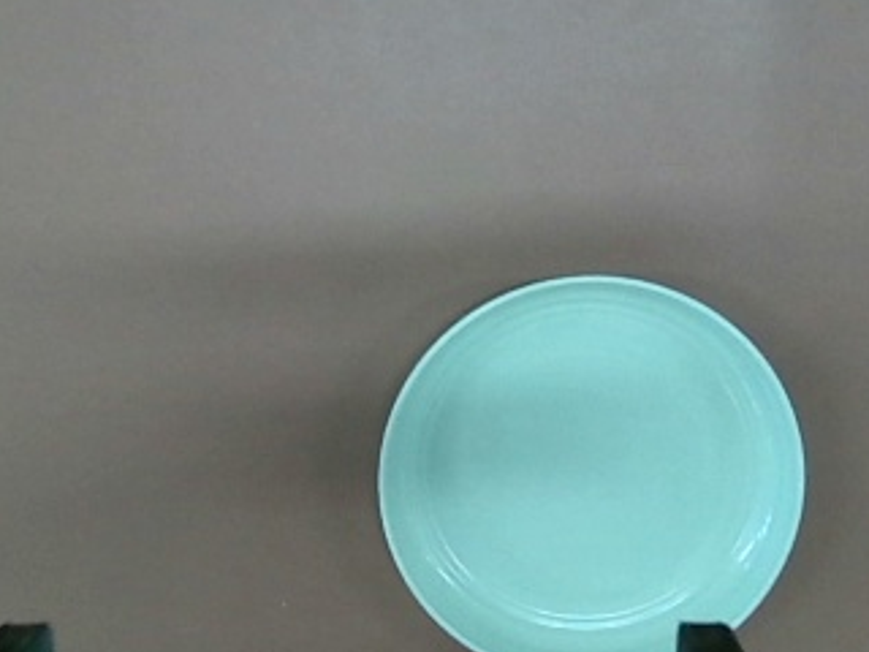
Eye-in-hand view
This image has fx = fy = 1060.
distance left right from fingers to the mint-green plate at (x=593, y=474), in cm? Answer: Right 8.6 cm.
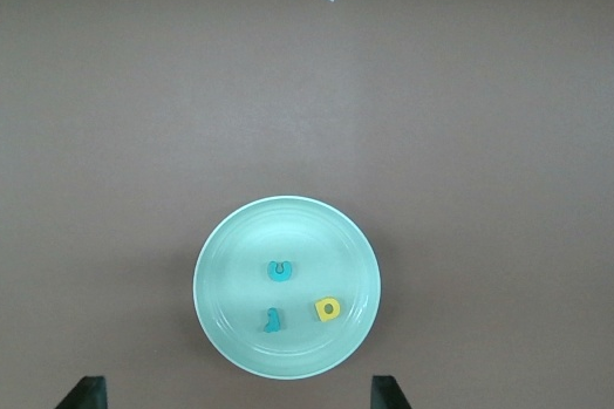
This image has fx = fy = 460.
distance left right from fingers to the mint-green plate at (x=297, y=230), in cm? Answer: Right 4.1 cm.
